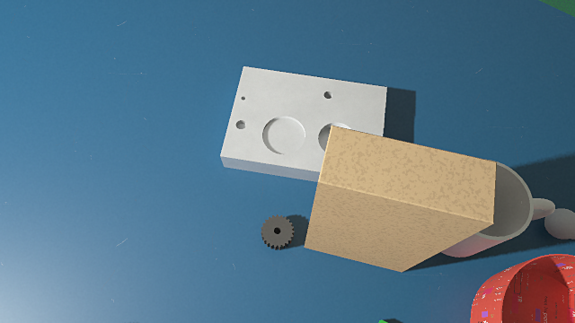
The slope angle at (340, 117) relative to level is 0°.
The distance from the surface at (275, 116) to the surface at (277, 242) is 5 inches.
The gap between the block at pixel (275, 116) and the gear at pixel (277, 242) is 2 inches.
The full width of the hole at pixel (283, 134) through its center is 2 inches.
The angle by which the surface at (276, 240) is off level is 1°.
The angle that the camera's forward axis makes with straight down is 23°.
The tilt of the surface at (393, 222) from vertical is 0°.
